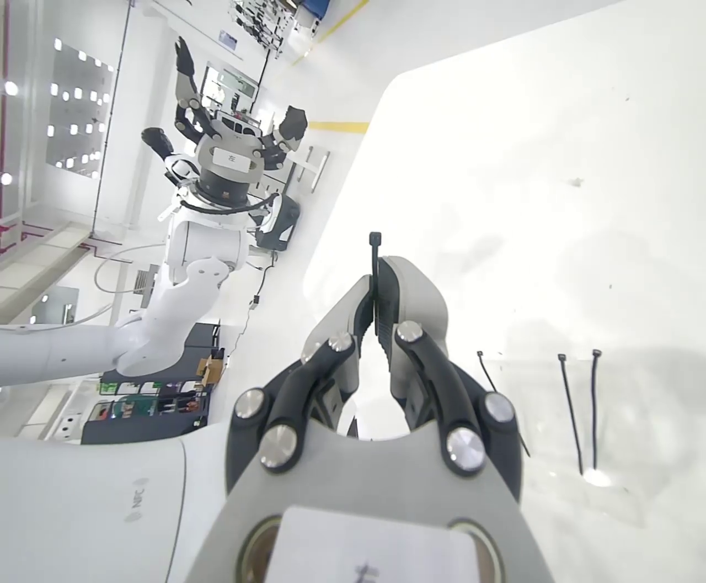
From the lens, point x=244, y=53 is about 5106 mm away.
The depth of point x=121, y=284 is 5202 mm.
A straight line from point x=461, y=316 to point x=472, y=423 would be 249 mm long.
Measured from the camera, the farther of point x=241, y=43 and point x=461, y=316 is point x=241, y=43.
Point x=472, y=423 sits 62 mm from the camera.
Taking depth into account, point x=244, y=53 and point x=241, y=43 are 156 mm apart.
